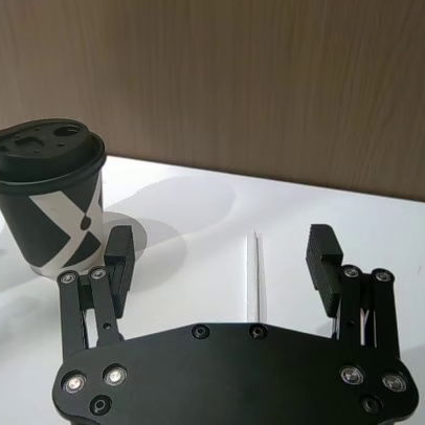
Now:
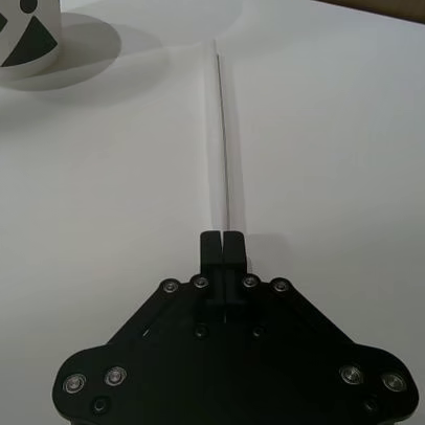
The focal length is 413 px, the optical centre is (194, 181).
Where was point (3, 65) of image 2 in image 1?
[64, 266]
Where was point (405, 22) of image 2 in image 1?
[361, 194]
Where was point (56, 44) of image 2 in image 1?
[100, 244]
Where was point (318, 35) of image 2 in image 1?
[296, 212]
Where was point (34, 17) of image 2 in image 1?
[88, 231]
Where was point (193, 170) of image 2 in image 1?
hidden
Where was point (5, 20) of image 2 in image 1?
[69, 237]
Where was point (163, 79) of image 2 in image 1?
[183, 263]
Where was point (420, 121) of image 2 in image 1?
hidden
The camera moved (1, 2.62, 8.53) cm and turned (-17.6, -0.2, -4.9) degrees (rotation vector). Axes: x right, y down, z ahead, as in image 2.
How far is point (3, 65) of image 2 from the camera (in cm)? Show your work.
Match in image 1: (64, 266)
Lens distortion: small
Without the rotation = (64, 266) rotated by (17.6, 0.2, 4.9) degrees = (66, 127)
Shift in x = 66 - 3 = 63 px
Pixels from centre = 66 - 194 = -128 px
Depth = (focal length × move right - pixels from centre × move ahead) / shift = (413 × 1 - (-128) × 8.53) / 63 = (413 - (-1091.84)) / 63 = 1504.84 / 63 = 23.9 cm
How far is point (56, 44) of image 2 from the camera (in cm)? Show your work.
Match in image 1: (100, 244)
Lens distortion: small
Without the rotation = (100, 244) rotated by (17.6, 0.2, 4.9) degrees = (102, 108)
Shift in y = 108 - 44 = 64 px
Pixels from centre = 108 - 181 = -73 px
Depth = (focal length × move down - pixels from centre × move ahead) / shift = (413 × 2.62 - (-73) × 8.53) / 64 = (1082.06 - (-622.69)) / 64 = 1704.75 / 64 = 26.6 cm
